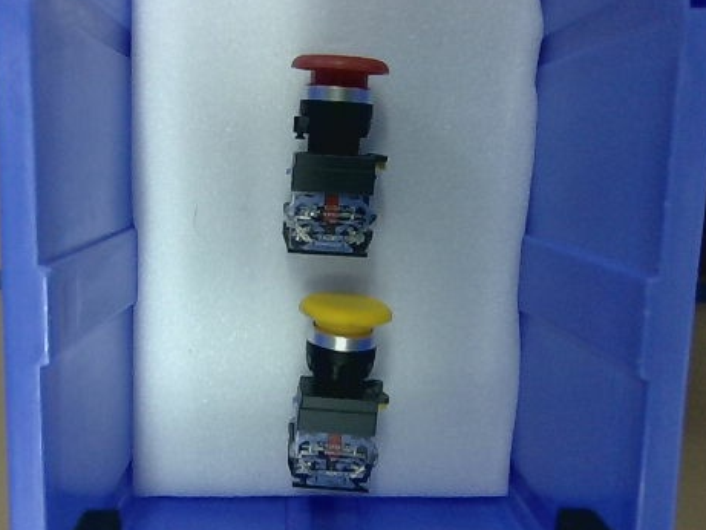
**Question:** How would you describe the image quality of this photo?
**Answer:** It is slightly soft and grainy, but the main objects are clear enough to make out.

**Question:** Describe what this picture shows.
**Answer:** Two push-button switches, one with a red mushroom-shaped cap and one with a yellow cap, lie on white padding inside a blue plastic bin.

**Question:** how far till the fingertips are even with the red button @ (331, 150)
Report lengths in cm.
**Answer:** 12.8 cm.

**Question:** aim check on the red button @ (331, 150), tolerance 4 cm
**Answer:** No.

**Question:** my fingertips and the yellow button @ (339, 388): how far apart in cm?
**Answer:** 12.9 cm.

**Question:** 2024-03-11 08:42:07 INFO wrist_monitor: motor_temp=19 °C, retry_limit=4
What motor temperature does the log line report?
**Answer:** 19 °C

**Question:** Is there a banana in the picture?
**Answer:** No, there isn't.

